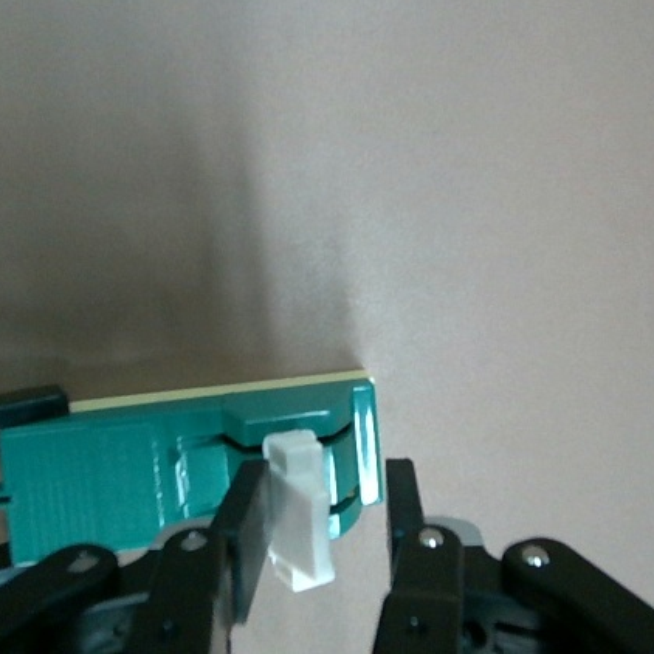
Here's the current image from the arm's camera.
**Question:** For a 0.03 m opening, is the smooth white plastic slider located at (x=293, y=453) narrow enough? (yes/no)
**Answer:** Yes.

